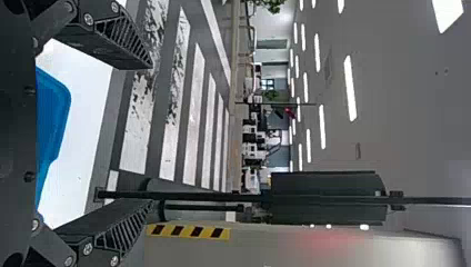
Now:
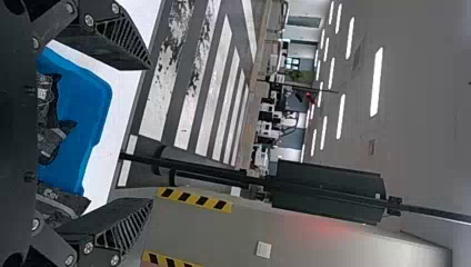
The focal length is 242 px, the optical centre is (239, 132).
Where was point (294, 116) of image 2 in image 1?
[277, 134]
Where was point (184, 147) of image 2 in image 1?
[171, 178]
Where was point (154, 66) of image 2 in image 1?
[130, 95]
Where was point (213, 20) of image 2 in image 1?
[185, 48]
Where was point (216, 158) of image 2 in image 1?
[205, 186]
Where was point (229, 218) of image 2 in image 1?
[228, 246]
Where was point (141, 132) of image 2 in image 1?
[122, 167]
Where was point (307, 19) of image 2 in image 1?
[274, 42]
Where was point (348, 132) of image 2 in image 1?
[332, 141]
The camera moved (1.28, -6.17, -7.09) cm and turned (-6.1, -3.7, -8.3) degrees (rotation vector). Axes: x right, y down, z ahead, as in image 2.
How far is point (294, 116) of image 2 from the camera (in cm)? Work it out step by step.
Match in image 1: (277, 134)
Lens distortion: small
Without the rotation = (277, 134) rotated by (6.1, 3.7, 8.3) degrees = (295, 115)
Shift in x = 295 - 294 = 1 px, too small to triangulate
Estimated depth ≈ 1086.4 cm
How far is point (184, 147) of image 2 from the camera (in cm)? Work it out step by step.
Match in image 1: (171, 178)
Lens distortion: small
Without the rotation = (171, 178) rotated by (6.1, 3.7, 8.3) degrees = (184, 142)
Shift in y = 142 - 147 = -5 px, too small to triangulate
Estimated depth ≈ 304.6 cm
